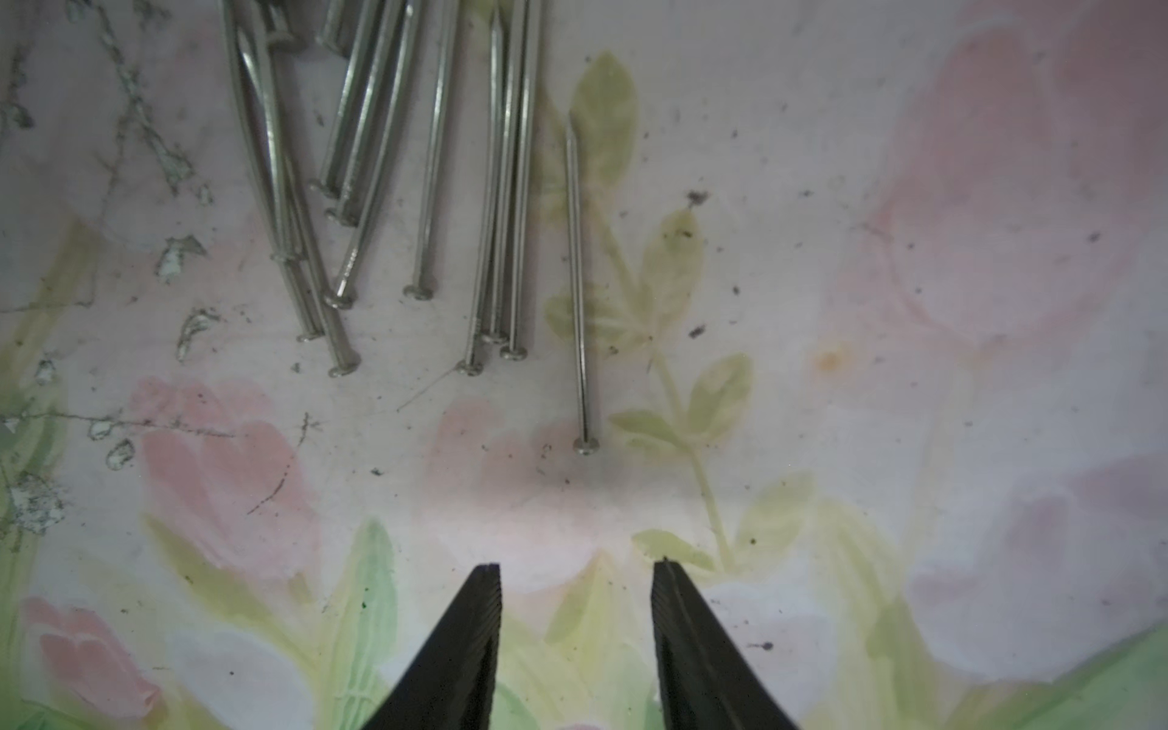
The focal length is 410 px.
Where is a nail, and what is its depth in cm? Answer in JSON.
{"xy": [586, 444], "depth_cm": 11.2}
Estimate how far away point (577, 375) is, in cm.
10.7
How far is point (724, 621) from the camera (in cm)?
12.9
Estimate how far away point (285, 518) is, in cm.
13.4
